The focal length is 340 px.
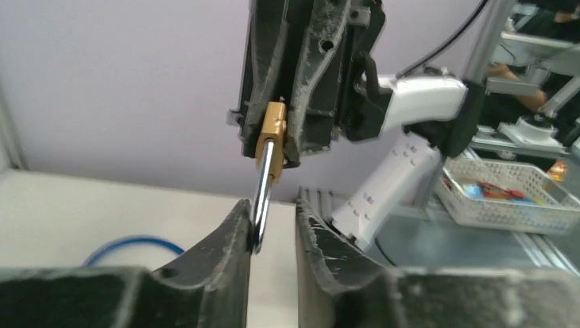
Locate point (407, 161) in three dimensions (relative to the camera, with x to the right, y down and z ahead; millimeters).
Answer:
(175, -3, 518)

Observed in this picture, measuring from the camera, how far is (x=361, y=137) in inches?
13.44

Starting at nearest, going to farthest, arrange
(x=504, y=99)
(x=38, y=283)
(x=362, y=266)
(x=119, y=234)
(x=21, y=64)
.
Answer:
(x=38, y=283), (x=362, y=266), (x=119, y=234), (x=21, y=64), (x=504, y=99)

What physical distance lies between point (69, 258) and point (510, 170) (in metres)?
1.085

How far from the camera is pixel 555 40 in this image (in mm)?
798

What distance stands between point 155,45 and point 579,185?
10.844 feet

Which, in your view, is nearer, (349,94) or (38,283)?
(38,283)

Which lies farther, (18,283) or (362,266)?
(362,266)

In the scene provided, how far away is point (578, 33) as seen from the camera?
786 millimetres

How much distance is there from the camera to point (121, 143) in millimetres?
809

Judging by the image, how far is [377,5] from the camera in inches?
11.55

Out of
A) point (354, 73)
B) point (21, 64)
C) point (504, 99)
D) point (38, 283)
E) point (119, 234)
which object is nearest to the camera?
point (38, 283)

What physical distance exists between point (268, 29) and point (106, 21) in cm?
63.2

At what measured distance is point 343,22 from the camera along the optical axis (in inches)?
7.81

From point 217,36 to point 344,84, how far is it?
1.742 feet

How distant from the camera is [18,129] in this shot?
791 millimetres

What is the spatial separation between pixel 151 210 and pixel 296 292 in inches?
14.38

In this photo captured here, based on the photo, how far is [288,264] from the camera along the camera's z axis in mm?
657

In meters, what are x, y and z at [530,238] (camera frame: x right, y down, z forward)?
(0.559, 0.174, 0.808)

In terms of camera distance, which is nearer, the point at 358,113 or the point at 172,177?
the point at 358,113

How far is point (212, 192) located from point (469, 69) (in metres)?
0.649

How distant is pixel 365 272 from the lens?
2.88 inches

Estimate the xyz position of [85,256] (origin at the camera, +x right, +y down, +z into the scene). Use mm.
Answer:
(-375, 170, 607)
